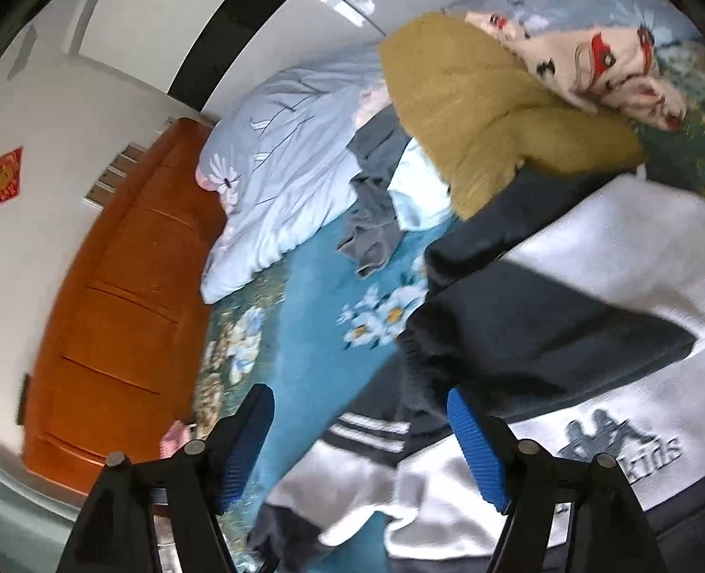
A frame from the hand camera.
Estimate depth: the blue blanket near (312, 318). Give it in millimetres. About 491 mm from the camera.
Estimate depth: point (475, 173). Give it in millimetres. About 265 mm from the camera.
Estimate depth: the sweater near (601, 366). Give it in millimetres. About 139 mm from the camera.
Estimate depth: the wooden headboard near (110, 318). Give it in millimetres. About 709 mm from the camera.
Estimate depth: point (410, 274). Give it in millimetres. About 365 mm from the camera.
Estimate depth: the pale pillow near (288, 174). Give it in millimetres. About 694 mm from the camera.
